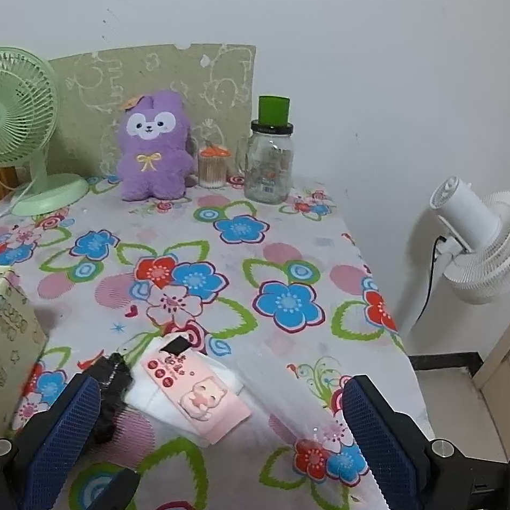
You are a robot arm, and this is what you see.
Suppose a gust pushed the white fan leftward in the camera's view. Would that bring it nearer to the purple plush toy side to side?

yes

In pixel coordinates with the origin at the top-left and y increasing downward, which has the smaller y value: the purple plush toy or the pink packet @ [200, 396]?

the purple plush toy

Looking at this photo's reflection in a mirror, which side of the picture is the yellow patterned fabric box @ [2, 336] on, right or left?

right

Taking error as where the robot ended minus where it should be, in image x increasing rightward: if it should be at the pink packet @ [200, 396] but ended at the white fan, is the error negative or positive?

positive

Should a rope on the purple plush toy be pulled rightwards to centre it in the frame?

yes

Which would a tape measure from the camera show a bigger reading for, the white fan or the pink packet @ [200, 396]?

the white fan

